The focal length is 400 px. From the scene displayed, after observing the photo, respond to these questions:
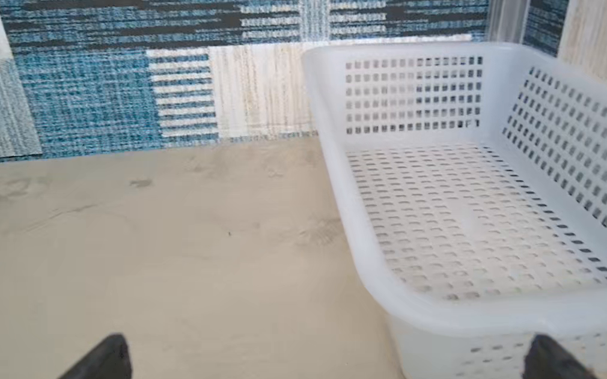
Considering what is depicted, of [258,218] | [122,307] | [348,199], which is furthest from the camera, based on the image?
[258,218]

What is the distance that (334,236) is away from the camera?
13.94 inches

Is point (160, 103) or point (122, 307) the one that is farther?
point (160, 103)

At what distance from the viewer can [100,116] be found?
1.643 feet

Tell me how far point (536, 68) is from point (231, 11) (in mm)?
344

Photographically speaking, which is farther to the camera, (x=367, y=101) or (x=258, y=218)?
(x=367, y=101)

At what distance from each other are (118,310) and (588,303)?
0.286 m

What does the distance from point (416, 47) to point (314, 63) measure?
4.81 inches

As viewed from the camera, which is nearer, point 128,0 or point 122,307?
point 122,307

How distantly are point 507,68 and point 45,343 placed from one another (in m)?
0.492

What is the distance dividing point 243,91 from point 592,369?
41.1 centimetres

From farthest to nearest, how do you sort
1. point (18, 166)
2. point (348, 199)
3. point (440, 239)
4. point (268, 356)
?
point (18, 166), point (440, 239), point (268, 356), point (348, 199)

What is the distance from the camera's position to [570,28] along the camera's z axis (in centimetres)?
37.0

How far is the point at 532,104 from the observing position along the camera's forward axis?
41.8 centimetres

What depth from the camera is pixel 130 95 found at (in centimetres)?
48.8

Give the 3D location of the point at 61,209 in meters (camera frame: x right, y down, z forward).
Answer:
(-0.230, 0.015, 0.408)

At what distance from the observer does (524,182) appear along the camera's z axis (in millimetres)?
408

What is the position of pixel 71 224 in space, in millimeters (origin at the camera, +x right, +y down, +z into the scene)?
(-209, 27, 389)

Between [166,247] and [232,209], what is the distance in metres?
0.066

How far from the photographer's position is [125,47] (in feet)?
1.504

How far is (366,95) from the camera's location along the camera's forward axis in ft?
1.480

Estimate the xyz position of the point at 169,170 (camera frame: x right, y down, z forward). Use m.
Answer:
(-0.146, -0.022, 0.454)

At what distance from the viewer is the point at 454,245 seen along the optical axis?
33.4cm
